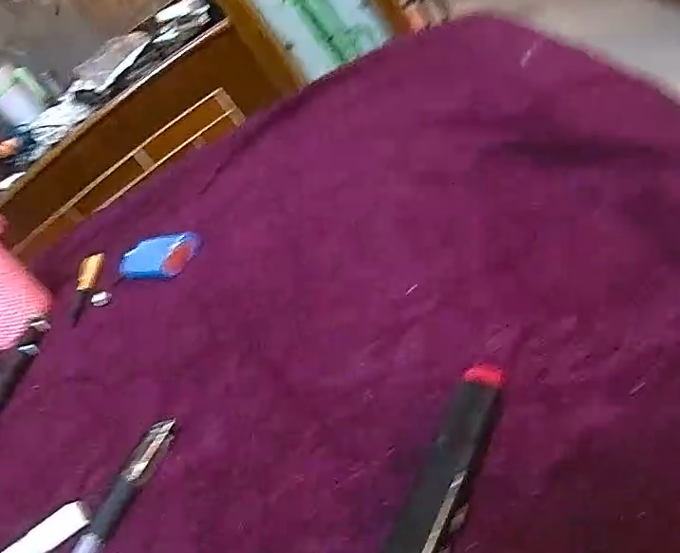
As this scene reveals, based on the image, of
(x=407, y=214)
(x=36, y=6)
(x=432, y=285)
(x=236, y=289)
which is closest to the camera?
(x=432, y=285)

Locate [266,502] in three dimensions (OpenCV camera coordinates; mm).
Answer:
(-26, 79, 192)

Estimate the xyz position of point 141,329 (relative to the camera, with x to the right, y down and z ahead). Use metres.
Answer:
(-0.128, 0.031, 0.361)

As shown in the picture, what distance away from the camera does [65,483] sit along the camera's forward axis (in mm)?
274

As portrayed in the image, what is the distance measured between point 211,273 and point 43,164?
3.125ft

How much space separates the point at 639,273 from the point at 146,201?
508 millimetres

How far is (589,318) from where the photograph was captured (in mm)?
182

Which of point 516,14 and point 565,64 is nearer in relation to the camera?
point 565,64

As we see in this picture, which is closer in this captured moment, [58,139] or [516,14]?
[58,139]

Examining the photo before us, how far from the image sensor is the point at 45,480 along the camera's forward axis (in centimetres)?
28.8

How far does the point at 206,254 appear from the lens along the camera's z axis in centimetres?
39.8

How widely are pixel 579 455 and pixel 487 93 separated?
273 mm

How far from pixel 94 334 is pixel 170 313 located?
93 mm

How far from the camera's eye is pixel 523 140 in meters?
0.290

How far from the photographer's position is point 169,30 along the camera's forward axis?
1084mm

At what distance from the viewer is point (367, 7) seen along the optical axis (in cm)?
121.1

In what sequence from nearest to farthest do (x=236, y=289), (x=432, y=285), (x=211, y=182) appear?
(x=432, y=285), (x=236, y=289), (x=211, y=182)

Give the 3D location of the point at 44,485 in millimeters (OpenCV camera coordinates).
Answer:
(-170, 112, 286)

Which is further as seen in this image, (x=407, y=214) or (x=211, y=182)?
(x=211, y=182)

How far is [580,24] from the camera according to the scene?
2539 millimetres

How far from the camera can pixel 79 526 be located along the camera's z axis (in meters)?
0.235

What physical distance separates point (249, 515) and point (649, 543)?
0.441 ft

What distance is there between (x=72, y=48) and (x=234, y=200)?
3.339 ft
